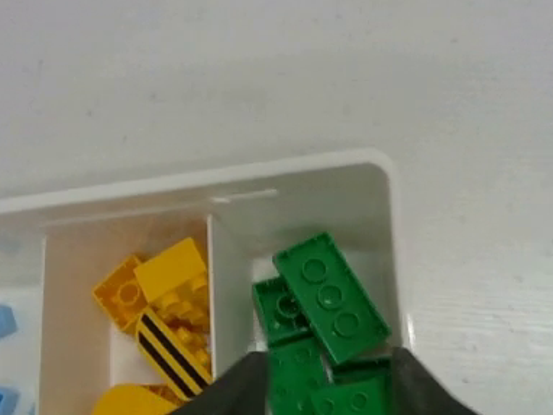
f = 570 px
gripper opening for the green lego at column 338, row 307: 3.2 centimetres
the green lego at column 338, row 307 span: 6.3 centimetres
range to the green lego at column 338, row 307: 28.5 centimetres
